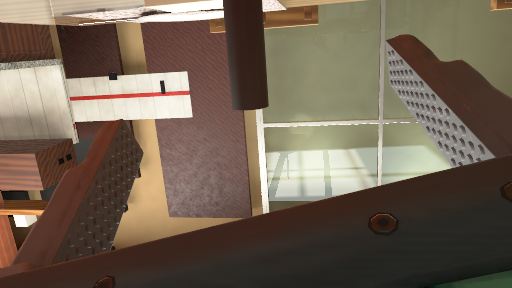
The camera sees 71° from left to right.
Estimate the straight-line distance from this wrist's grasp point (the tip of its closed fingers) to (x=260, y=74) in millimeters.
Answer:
184

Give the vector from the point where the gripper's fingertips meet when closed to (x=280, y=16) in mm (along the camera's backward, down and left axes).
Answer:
(-1275, -486, -98)

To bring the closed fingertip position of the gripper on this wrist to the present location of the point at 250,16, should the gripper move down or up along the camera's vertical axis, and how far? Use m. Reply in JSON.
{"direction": "up", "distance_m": 0.092}

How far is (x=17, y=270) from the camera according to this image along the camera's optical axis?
90mm

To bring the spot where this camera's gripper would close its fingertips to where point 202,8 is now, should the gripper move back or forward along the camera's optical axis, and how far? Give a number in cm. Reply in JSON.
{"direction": "forward", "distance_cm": 56.1}

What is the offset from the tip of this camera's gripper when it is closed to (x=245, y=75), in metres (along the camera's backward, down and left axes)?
(-0.174, -0.044, 0.009)

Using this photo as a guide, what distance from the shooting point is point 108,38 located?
343.3 cm

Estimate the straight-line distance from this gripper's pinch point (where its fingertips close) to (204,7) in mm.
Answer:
607

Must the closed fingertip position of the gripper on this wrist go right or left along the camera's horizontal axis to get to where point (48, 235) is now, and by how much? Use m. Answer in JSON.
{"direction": "left", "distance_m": 0.058}

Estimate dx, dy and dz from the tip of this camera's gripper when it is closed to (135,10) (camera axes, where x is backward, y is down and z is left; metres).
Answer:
(-0.636, -0.273, 0.262)

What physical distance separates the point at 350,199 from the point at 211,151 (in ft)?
11.638

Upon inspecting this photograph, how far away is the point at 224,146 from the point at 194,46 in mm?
982

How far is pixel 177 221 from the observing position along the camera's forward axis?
4.080 metres

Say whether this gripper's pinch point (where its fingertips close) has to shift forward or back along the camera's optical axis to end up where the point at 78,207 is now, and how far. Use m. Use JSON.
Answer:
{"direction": "back", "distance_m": 0.041}

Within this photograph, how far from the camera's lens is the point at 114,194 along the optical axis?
0.433 feet

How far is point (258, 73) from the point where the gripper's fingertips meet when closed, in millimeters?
182

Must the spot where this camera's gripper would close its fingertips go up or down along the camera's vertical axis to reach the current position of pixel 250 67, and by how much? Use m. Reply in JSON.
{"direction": "up", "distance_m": 0.051}

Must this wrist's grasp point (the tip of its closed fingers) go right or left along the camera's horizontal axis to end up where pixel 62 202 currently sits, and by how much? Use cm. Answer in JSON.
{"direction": "left", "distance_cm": 6.1}

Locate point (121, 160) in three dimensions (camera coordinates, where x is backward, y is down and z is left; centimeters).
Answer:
(-14.3, 0.7, 5.3)

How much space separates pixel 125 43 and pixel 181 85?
0.761 meters
